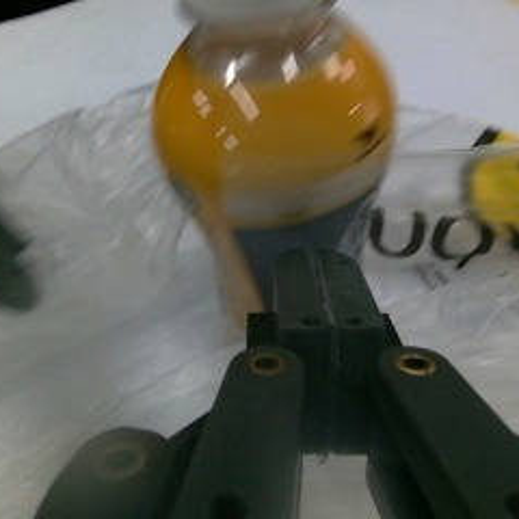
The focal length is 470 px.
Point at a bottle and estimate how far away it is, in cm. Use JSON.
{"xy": [275, 102], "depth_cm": 10.5}
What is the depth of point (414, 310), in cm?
21.5
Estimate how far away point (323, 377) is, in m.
0.08
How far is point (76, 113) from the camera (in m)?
0.33
